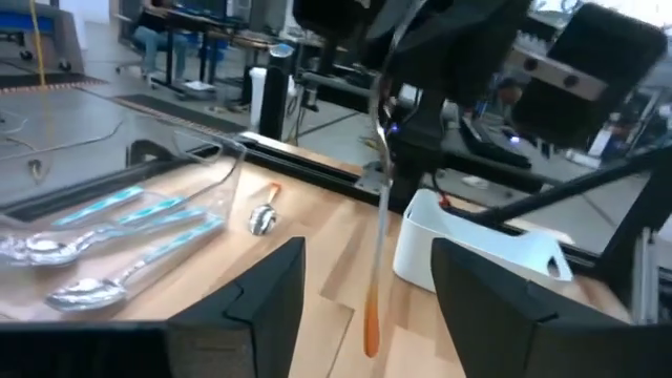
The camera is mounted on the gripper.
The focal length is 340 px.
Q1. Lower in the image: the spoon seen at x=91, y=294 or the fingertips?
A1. The spoon seen at x=91, y=294 is lower in the image.

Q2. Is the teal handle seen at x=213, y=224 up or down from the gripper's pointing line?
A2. Move the gripper down.

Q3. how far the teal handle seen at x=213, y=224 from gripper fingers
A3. 36.7 centimeters in a straight line.

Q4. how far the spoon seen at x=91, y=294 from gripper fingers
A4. 28.7 centimeters in a straight line.

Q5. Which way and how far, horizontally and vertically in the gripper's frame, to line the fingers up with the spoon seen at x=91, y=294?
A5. The gripper should go 21.9 centimeters left and 12.2 centimeters down.

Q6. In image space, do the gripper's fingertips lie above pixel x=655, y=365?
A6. Yes.

